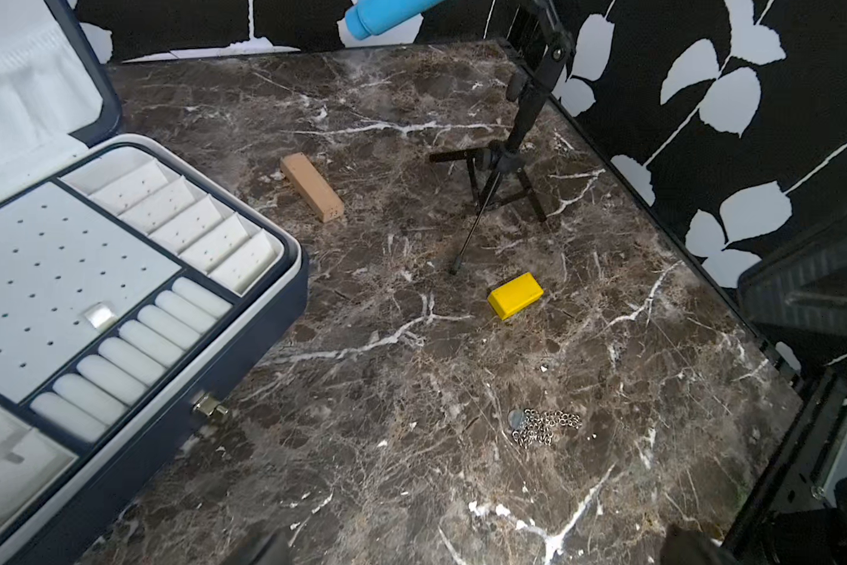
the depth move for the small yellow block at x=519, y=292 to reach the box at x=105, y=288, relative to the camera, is closer
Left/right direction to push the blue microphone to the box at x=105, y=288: left.
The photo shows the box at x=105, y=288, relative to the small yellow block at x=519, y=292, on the left.
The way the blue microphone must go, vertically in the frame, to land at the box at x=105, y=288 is down.
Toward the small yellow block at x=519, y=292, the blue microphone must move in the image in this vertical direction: down.
